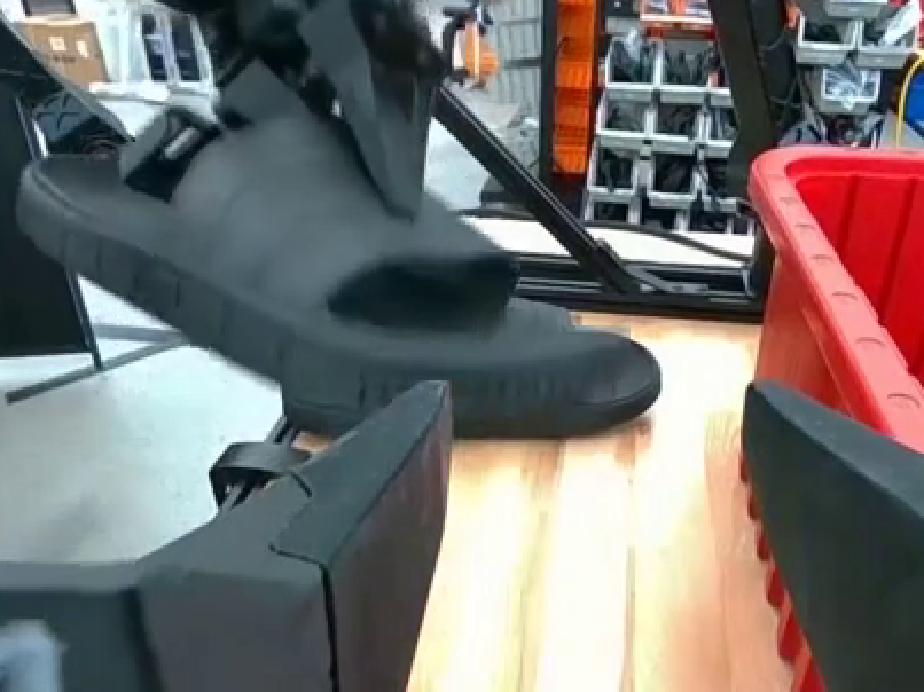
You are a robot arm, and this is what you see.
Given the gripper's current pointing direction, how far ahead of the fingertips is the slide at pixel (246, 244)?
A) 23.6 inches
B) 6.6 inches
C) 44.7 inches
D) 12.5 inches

B)

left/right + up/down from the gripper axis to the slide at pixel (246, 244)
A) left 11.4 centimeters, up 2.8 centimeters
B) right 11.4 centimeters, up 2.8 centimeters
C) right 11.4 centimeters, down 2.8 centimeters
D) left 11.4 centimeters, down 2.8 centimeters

D)

